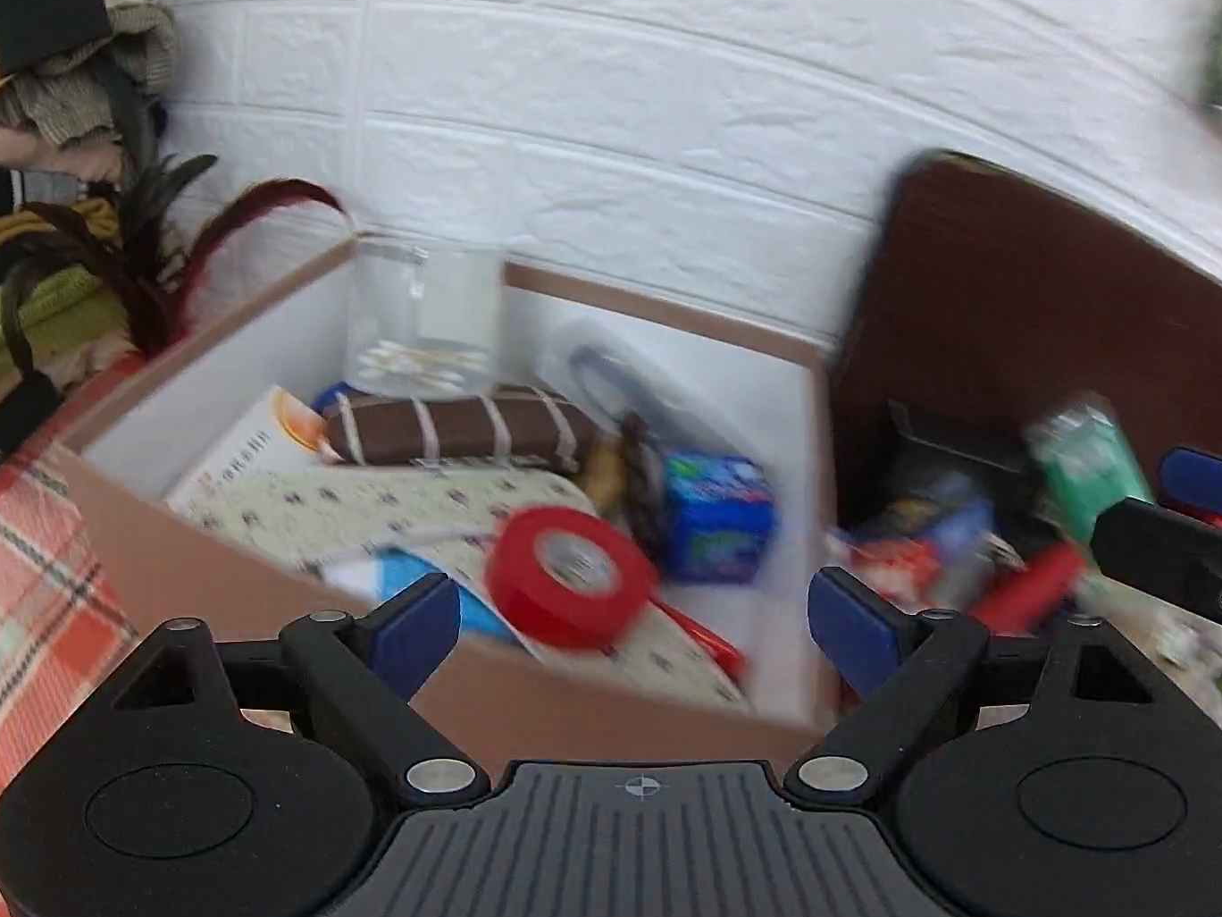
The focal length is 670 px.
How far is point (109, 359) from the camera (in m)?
0.399
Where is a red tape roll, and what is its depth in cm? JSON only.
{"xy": [567, 579], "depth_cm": 27.6}
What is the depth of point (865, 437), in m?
0.405
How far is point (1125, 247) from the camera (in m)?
0.306
